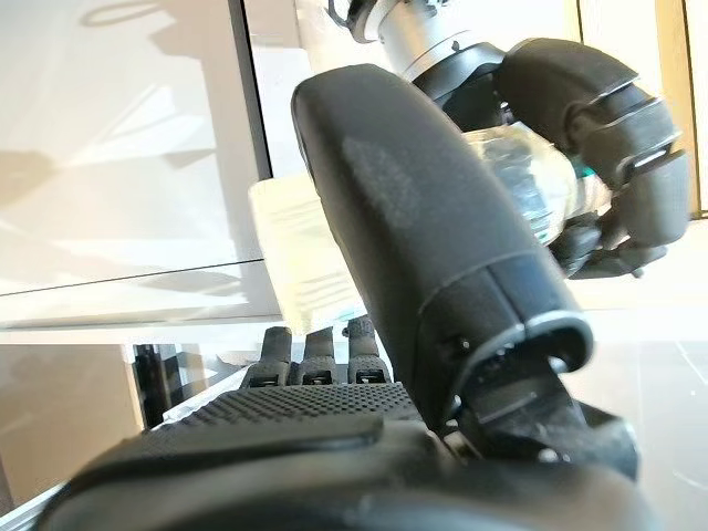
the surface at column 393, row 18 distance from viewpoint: 7.8 in
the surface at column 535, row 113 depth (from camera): 6.4 in
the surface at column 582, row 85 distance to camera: 5.2 in
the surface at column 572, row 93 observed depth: 5.4 in
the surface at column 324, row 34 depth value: 11.1 in
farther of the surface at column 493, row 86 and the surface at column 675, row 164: The surface at column 493, row 86
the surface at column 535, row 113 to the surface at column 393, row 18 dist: 4.0 in
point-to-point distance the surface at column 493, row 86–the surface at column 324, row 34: 6.5 in
